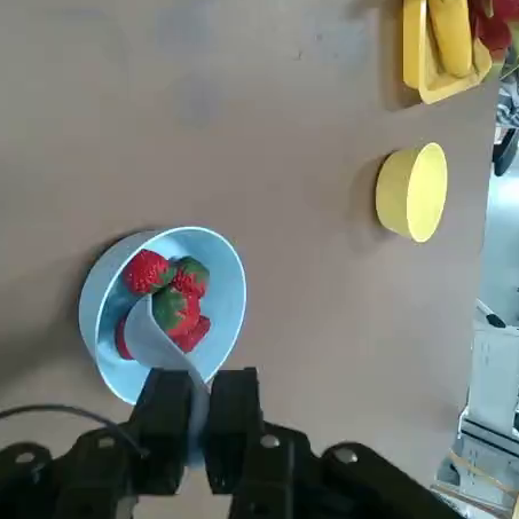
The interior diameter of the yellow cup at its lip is 11.0cm.
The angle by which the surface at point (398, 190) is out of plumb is 14°.
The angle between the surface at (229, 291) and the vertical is 19°.
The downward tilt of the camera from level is 40°.
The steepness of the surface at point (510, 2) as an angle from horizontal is 70°.
